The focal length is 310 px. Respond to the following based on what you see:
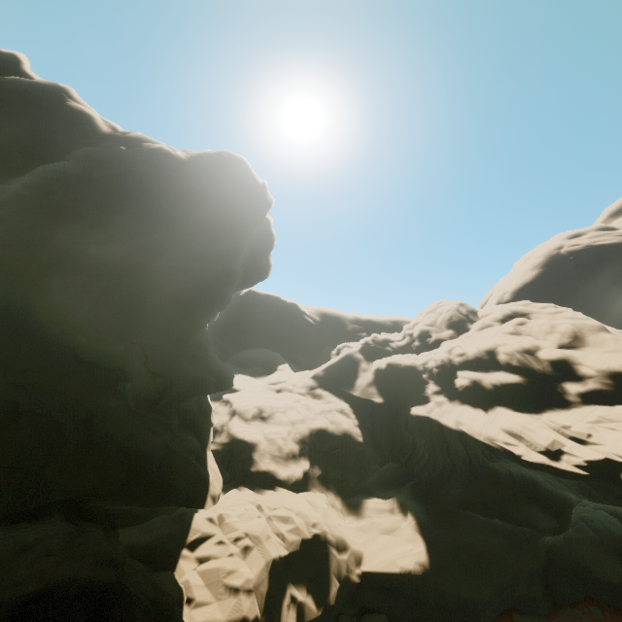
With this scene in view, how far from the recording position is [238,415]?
1142 inches

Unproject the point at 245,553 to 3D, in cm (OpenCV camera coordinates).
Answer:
(-352, 1302, 1670)

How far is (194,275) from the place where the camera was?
19.9 m

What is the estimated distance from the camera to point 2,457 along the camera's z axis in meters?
10.1

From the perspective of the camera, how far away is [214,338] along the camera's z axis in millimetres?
51094

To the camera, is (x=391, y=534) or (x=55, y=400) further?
(x=391, y=534)

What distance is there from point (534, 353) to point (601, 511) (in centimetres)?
2019

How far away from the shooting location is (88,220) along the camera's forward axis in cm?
1565

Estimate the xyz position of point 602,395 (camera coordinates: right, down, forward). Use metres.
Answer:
(19.86, 5.74, 21.22)

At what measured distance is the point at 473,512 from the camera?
24.1 m

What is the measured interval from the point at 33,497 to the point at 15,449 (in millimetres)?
1783

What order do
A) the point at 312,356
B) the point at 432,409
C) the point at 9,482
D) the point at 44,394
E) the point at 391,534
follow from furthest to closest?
the point at 312,356 > the point at 432,409 > the point at 391,534 > the point at 44,394 > the point at 9,482

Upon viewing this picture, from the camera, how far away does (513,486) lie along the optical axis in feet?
78.9

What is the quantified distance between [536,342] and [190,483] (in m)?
29.3

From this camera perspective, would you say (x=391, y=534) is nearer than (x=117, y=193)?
No

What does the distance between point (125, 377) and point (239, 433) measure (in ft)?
46.6

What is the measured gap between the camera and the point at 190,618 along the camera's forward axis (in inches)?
535

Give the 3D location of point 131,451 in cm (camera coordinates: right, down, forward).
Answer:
(-736, 576, 1277)

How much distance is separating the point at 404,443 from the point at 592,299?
56024mm

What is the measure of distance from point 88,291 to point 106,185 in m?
5.89

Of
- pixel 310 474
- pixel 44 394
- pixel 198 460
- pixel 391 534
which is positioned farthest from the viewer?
pixel 310 474

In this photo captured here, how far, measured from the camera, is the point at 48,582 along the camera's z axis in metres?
7.26

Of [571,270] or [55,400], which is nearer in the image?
[55,400]
